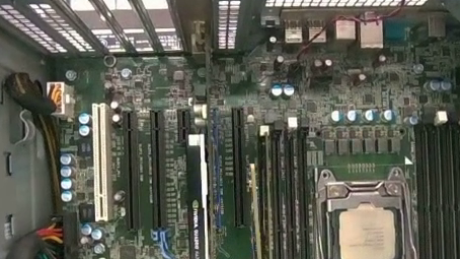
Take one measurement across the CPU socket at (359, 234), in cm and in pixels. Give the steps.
Actual span: about 7.6 cm
Edges: (317, 235), (413, 234)
Span in the image = sqrt((413 - 317)^2 + (235 - 234)^2) = 96 px
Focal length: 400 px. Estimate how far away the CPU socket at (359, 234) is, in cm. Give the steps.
Distance = focal length * actual span / span in the image = 400 * 7.6 / 96 = 31.7 cm
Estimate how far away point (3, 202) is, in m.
0.238
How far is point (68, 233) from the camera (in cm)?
28.3
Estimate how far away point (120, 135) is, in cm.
30.5
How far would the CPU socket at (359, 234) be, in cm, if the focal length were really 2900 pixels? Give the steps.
Distance = focal length * actual span / span in the image = 2900 * 7.6 / 96 = 229.6 cm
